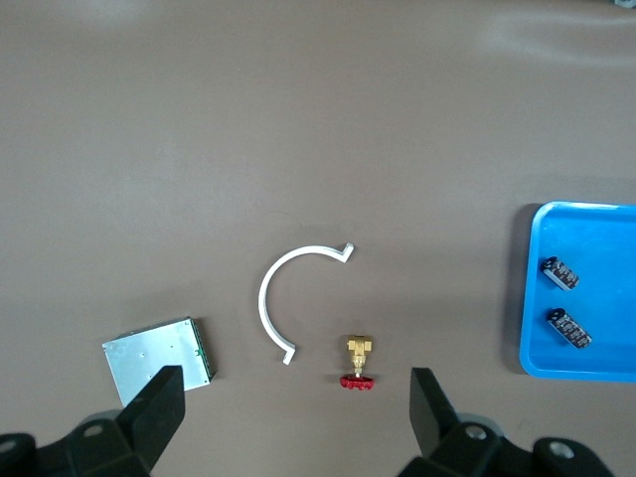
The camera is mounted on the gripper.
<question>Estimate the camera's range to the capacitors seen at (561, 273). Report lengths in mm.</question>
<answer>557</answer>
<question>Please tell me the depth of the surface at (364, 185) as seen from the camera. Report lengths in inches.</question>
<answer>22.6</answer>
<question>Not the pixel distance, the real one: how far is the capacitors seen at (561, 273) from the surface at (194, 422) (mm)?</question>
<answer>594</answer>
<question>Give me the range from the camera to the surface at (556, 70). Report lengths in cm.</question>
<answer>57.1</answer>
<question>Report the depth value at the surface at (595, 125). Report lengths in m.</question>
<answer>0.577</answer>
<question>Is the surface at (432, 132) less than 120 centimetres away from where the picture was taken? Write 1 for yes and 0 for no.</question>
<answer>1</answer>
